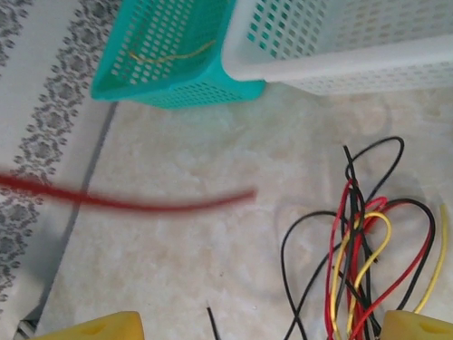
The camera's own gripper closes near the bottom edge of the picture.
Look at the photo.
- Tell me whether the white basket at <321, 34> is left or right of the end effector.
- Right.
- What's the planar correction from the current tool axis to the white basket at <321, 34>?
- Right 6.5 cm and up 6.2 cm.
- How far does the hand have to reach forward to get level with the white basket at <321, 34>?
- 34.2 cm.
